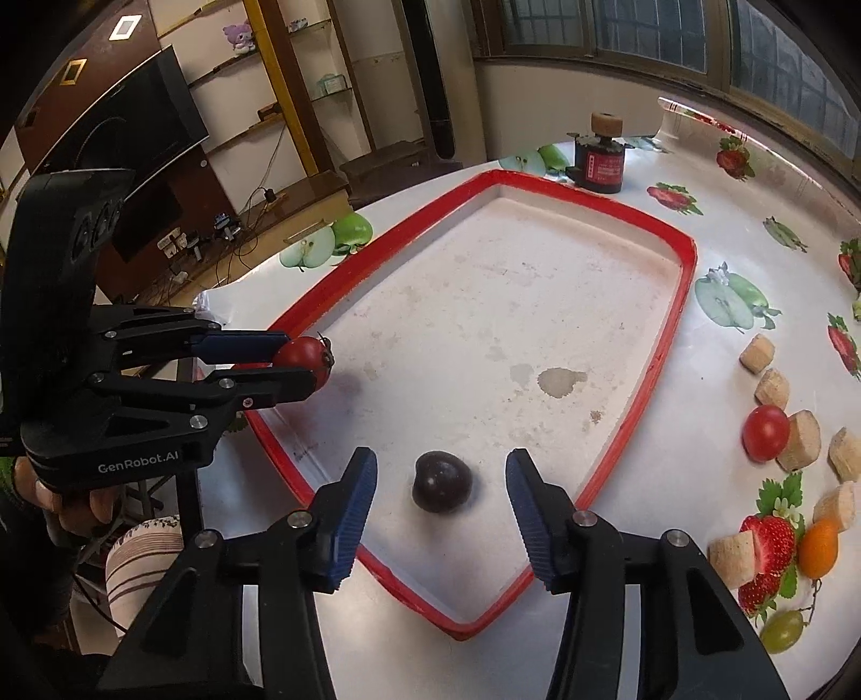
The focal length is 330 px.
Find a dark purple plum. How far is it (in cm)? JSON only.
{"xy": [443, 481], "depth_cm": 13.5}
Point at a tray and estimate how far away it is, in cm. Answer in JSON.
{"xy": [556, 296], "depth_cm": 21.2}
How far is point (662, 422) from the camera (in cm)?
15.2
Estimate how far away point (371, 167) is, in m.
1.234
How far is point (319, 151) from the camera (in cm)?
155.1
